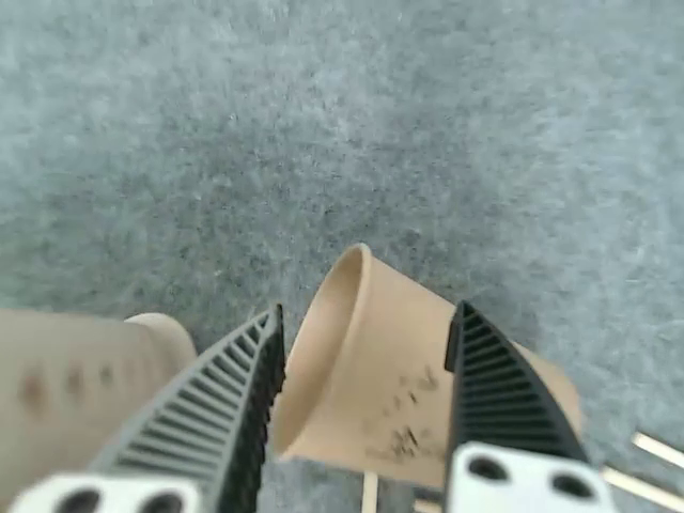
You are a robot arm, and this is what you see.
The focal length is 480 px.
Prompt: Looking at this photo, is pixel (192, 379) or pixel (634, 492) farther from where the picture was taken?
Response: pixel (634, 492)

Prompt: Relative to pixel (218, 445), how far back does pixel (430, 118) sit (m)? Round it. Just the number.
Response: 0.17

Prompt: How far does the camera sit from pixel (466, 59) (m)? Round it. Just the number.
Response: 0.26

